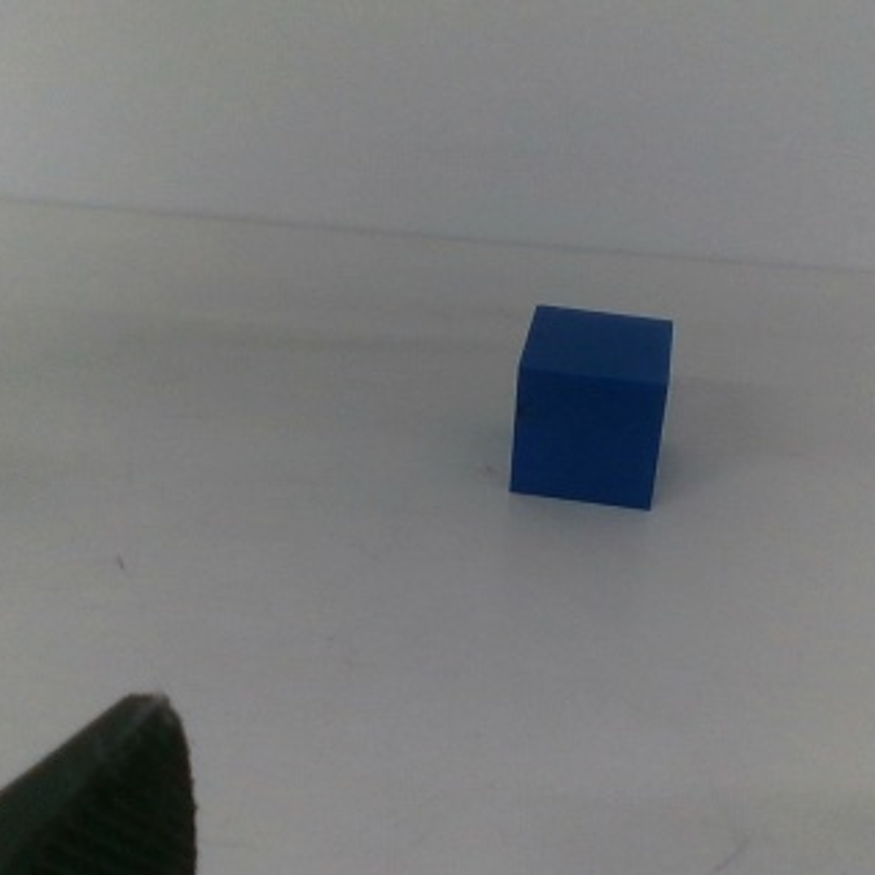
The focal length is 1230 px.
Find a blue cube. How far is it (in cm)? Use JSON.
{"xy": [594, 406], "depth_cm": 42.1}
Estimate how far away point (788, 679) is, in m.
0.363
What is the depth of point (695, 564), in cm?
41.0
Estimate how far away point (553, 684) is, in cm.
35.4
